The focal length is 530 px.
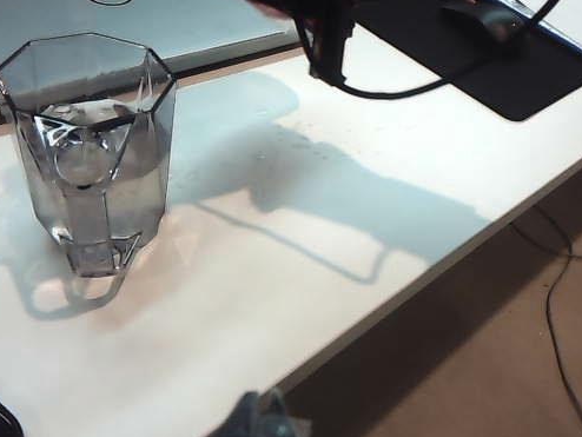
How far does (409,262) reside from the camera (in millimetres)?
347

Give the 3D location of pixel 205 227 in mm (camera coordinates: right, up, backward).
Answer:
(-54, -6, -341)

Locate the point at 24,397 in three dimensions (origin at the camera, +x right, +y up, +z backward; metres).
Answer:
(-0.122, -0.082, -0.255)

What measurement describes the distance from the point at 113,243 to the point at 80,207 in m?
0.039

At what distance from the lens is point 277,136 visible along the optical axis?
417mm

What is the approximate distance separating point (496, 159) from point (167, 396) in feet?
1.049

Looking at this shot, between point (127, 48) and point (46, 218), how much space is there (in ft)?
0.325

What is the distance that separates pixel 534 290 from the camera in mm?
1460

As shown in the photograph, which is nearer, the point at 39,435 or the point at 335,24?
the point at 39,435

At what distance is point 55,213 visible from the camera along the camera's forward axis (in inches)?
10.37

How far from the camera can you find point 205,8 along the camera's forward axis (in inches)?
19.48

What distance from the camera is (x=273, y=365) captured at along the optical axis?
0.930 ft

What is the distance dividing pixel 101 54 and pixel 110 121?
0.237 ft

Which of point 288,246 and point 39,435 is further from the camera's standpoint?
point 288,246

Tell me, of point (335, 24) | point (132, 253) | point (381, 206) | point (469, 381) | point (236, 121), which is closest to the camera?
point (335, 24)

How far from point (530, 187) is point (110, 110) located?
1.042ft

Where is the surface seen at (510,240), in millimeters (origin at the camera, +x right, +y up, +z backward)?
(657, -67, -1580)

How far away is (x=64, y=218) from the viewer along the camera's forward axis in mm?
251

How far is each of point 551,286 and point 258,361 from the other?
4.635 ft

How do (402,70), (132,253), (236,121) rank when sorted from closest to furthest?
(132,253) < (236,121) < (402,70)

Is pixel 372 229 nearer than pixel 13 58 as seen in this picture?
No

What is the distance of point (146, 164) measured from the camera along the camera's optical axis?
10.64 inches

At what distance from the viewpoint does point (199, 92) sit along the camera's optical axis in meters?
0.440
